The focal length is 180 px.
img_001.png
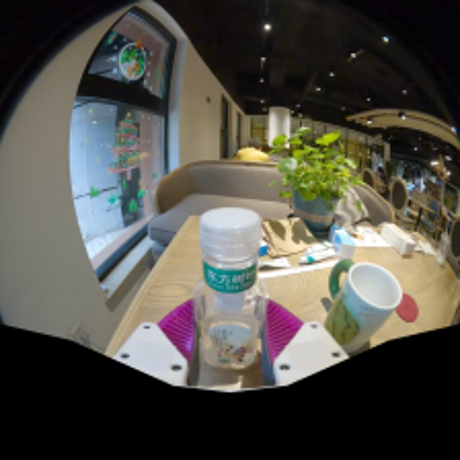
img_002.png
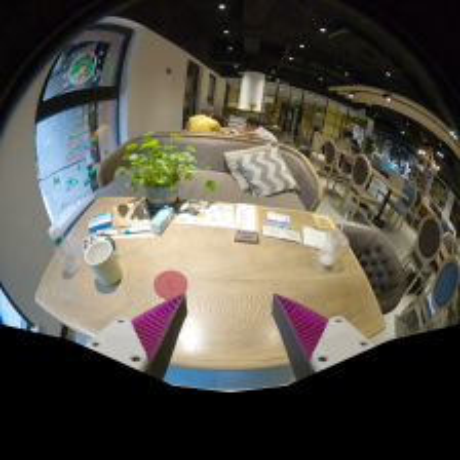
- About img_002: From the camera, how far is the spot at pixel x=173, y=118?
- 256.6 centimetres
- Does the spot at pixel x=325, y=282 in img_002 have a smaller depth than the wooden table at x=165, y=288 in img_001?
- no
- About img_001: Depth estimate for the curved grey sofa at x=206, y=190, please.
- 143.3 centimetres
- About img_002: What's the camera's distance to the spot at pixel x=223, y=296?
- 42.0 centimetres
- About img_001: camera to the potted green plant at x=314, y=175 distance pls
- 39.3 centimetres
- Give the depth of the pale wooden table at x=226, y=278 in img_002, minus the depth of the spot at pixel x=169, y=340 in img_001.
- 38.4 centimetres
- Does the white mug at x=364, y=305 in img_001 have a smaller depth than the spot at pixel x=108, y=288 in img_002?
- yes
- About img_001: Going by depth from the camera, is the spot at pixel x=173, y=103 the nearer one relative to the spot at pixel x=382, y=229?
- no
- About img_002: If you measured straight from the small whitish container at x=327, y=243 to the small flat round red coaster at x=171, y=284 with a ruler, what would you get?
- 47.2 centimetres
